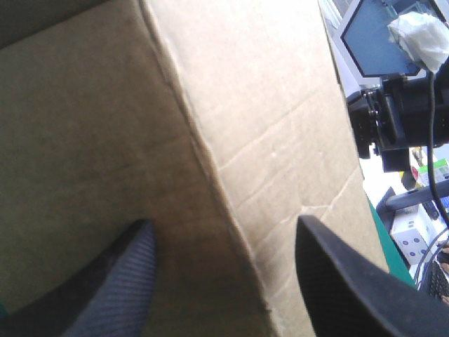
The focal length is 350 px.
- Is the box at pixel (231, 176) higher or lower than the gripper's aim point in the wrist camera, and by what distance?
- 0.9 inches up
- So how far away from us is the box at pixel (231, 176) in this picture?
- around 4.5 inches
